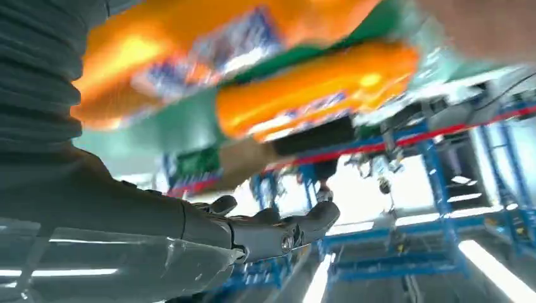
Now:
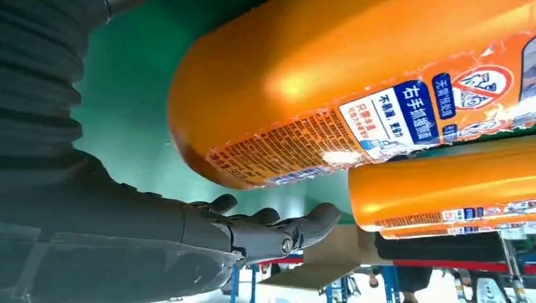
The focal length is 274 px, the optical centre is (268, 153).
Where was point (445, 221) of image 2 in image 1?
[280, 122]
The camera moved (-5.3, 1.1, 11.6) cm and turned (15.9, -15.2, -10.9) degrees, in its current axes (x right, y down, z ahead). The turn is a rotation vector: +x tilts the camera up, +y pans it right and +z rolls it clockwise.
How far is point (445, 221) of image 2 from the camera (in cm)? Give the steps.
In image 1: (280, 122)
Lens distortion: small
Corrected for the turn = (280, 122) rotated by (-15.9, 15.2, 10.9) degrees = (355, 209)
Shift in x = 355 - 445 = -90 px
Pixels from centre = 355 - 268 = 87 px
Depth = (focal length * move right - pixels from centre * move ahead) / shift = (274 * (-5.3) - 87 * 11.6) / (-90) = (-1452.2 - 1009.2) / (-90) = -2461.4 / (-90) = 27.3 cm
